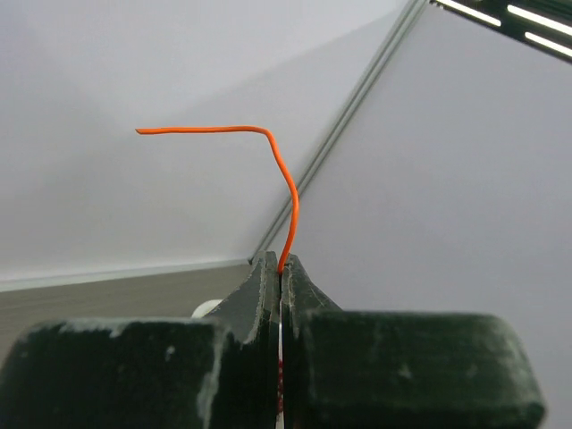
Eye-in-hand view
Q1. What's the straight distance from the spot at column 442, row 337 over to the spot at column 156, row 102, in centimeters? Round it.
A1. Around 74 cm.

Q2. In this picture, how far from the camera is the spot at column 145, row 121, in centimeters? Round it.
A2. Around 69 cm.

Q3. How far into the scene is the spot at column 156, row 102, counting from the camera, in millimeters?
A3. Around 680 mm.

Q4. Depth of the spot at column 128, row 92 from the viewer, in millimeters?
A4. Around 637 mm.

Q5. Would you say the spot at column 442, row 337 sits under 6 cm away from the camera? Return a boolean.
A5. True

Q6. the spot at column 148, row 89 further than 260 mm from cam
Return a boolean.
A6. True

